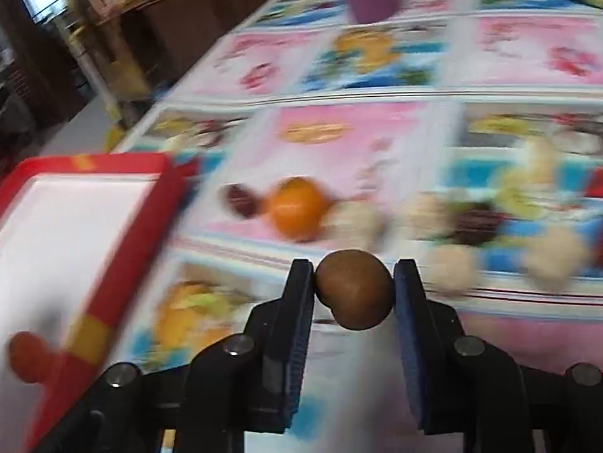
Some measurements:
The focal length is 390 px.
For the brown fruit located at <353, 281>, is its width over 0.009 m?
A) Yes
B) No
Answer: A)
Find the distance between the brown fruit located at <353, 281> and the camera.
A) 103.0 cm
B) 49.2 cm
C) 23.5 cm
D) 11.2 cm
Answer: D)
